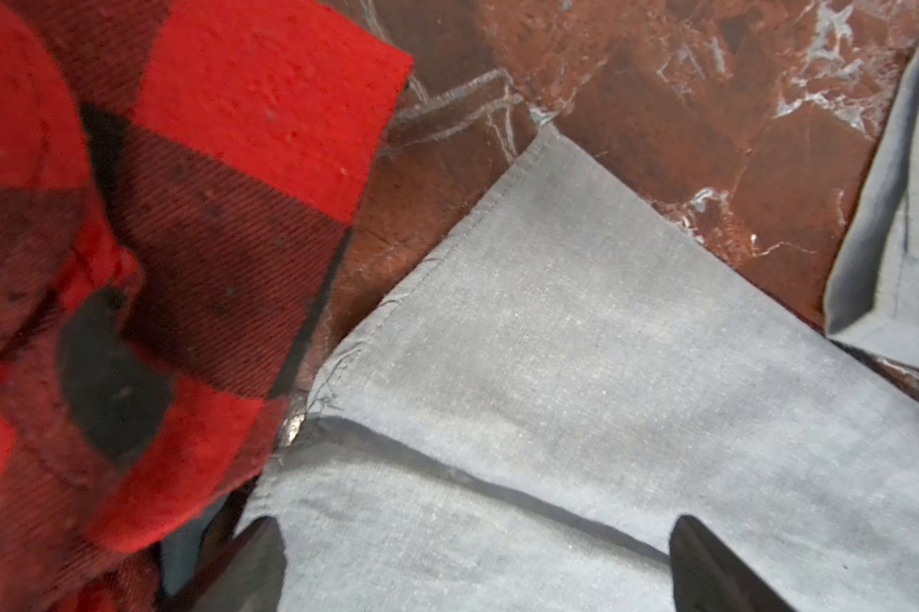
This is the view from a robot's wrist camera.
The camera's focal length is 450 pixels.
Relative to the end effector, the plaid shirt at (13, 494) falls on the left.
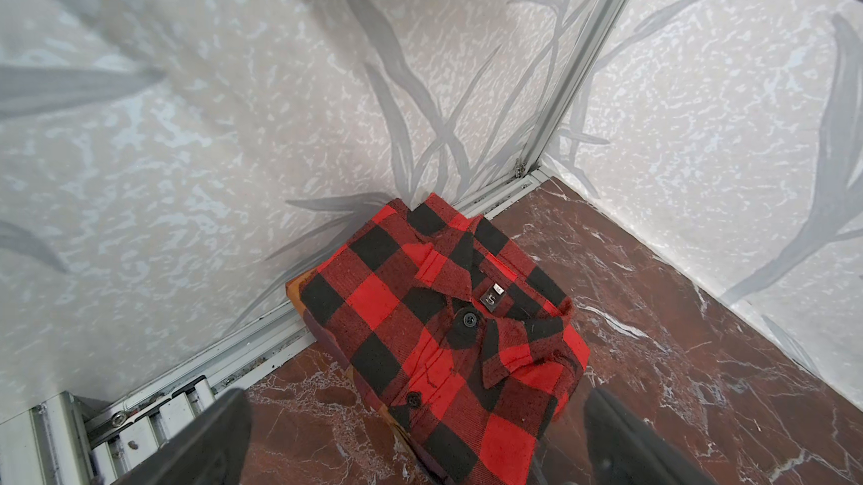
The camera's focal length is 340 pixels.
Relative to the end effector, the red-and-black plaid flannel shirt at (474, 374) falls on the right.
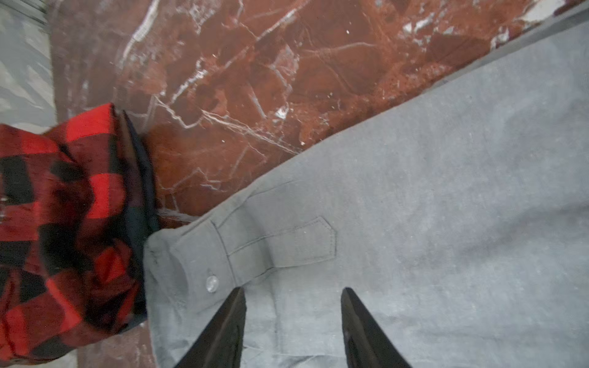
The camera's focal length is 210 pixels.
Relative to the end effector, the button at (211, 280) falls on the left.
